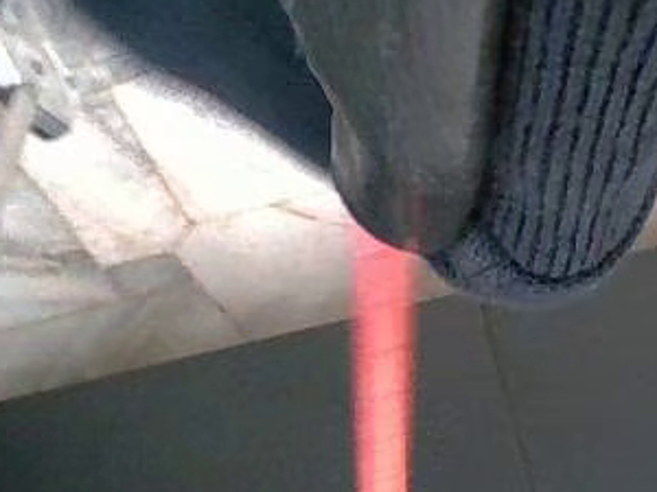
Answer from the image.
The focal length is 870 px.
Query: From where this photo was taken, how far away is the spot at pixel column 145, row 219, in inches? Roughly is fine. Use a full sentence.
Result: The estimated depth of the spot at pixel column 145, row 219 from the camera is 42 inches.
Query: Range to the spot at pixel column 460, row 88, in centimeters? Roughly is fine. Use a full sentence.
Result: The distance from the camera to the spot at pixel column 460, row 88 is 7 centimeters.
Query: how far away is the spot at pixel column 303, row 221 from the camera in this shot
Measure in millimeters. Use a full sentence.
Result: The depth of the spot at pixel column 303, row 221 is 1087 millimeters.
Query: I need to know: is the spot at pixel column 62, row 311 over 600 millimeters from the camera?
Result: yes
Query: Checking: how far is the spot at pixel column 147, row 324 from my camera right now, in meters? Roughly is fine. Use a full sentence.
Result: From where the picture was taken, the spot at pixel column 147, row 324 is about 1.20 meters away.
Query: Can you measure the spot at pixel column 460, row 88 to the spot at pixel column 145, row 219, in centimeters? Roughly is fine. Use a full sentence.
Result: The distance of the spot at pixel column 460, row 88 from the spot at pixel column 145, row 219 is about 102 centimeters.
